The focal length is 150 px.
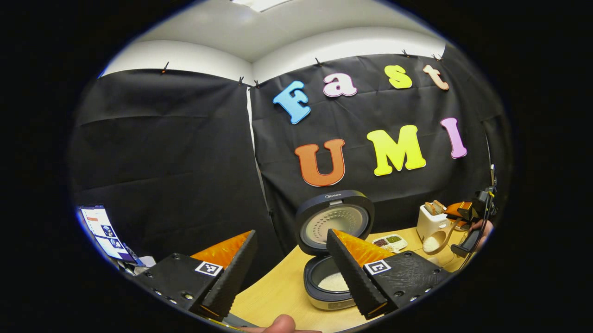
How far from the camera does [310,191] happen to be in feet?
2.989

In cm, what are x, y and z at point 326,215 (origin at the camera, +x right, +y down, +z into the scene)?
(8.0, 14.3, 35.5)

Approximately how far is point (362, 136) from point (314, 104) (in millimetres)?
399

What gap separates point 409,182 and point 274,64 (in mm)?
1852

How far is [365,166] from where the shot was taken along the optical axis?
0.759 m

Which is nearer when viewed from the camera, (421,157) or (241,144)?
(421,157)

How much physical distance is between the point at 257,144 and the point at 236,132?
0.188 metres

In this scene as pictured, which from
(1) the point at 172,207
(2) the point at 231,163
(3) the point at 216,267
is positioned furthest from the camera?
(2) the point at 231,163

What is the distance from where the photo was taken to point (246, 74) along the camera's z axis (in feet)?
4.691

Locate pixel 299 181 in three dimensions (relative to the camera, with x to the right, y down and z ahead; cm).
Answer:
(2.7, 10.5, 94.2)

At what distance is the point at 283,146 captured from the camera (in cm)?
98.9

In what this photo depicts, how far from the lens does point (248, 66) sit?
4.822 ft

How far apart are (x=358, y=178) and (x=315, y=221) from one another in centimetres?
51.8

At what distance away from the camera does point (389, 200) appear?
2.197 feet

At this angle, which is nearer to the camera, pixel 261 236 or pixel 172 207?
pixel 172 207

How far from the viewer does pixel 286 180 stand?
971 millimetres

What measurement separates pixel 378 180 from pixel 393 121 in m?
0.411

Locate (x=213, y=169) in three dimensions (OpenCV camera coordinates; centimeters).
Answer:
(-46.8, 1.6, 76.1)

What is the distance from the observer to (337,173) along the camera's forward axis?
83.5 centimetres

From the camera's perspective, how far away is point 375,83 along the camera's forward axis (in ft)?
2.438

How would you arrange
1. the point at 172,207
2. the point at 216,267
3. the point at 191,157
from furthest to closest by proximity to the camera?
1. the point at 191,157
2. the point at 172,207
3. the point at 216,267

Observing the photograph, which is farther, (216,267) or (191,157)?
(191,157)

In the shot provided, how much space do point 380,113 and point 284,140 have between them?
659mm
